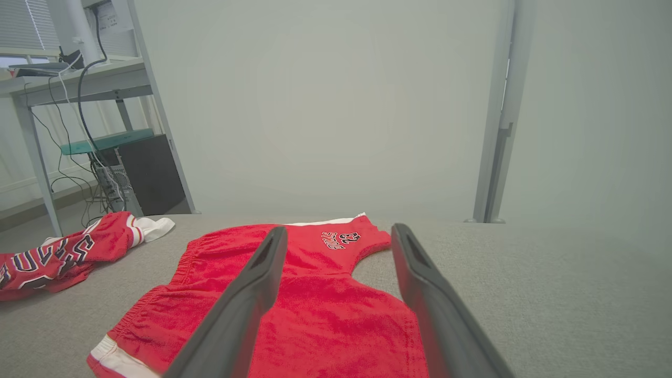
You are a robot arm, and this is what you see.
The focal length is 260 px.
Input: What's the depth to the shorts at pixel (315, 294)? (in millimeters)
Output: 287 millimeters
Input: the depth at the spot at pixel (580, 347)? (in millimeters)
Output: 217 millimeters
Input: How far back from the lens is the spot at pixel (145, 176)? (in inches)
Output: 57.7 inches
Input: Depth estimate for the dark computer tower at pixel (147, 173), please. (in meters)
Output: 1.483 meters
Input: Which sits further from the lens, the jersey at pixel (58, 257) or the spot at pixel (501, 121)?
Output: the spot at pixel (501, 121)
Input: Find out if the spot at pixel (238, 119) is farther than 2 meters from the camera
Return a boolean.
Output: false
